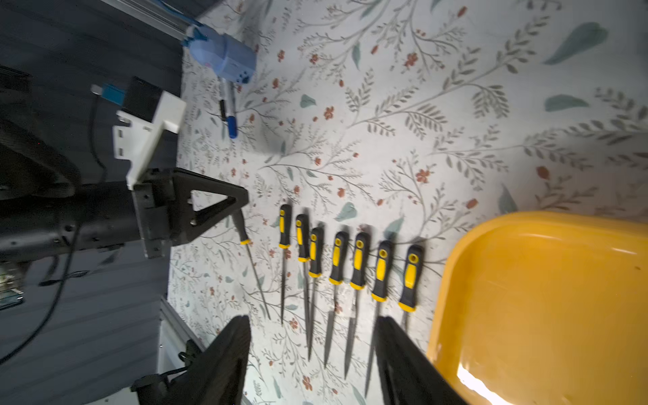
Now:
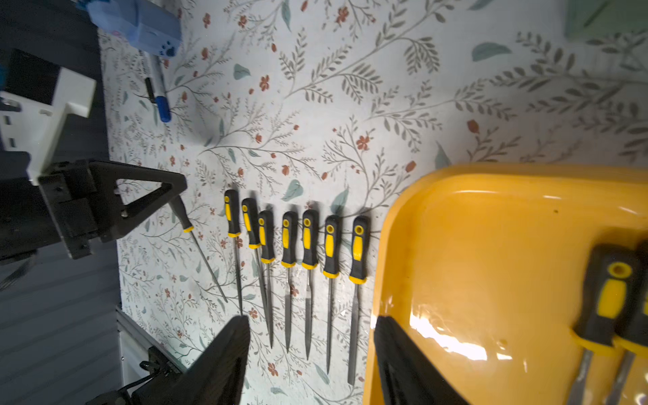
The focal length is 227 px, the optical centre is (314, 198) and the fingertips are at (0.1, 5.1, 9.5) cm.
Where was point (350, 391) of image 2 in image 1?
out of view
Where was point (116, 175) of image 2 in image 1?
[191, 186]
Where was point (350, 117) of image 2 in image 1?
[411, 151]
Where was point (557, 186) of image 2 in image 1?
[641, 242]
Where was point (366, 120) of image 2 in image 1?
[427, 156]
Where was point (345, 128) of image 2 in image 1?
[405, 160]
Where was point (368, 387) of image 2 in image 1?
out of view
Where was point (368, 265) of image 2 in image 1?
[419, 294]
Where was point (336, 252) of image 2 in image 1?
[386, 276]
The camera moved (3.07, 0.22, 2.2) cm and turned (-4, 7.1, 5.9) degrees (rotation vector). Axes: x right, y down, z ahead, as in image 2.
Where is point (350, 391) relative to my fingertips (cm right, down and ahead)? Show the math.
In image 1: out of view, so can't triangulate
Estimated depth ≈ 25.0 cm
Right of the camera ≈ 4.0 cm
Down from the camera ≈ 19.9 cm
Offset = (right, down, depth) − fingertips = (4.0, 19.9, 25.0) − (0.1, 5.1, 9.5) = (3.9, 14.8, 15.5) cm
Would the fingertips close on that exact spot? no
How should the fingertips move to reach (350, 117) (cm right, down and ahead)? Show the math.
In image 1: (411, 151)
Lens distortion: small
Corrected for the turn = (411, 151) rotated by (4, -7.1, -5.9) degrees = (375, 128)
Parallax in x = 375 − 350 = 25 px
Pixels from centre = 375 − 314 = 61 px
Depth = (focal length × move right − pixels from centre × move ahead) / parallax = (227 × 3.07 − 61 × 2.2) / 25 = (696.89 − 134.2) / 25 = 562.69 / 25 = 22.5 cm
Right of the camera ≈ 3.6 cm
Down from the camera ≈ -7.5 cm
Offset = (right, down, depth) − fingertips = (3.6, -7.5, 22.5) − (0.1, 5.1, 9.5) = (3.5, -12.6, 13.0) cm
Would the fingertips close on that exact spot? no
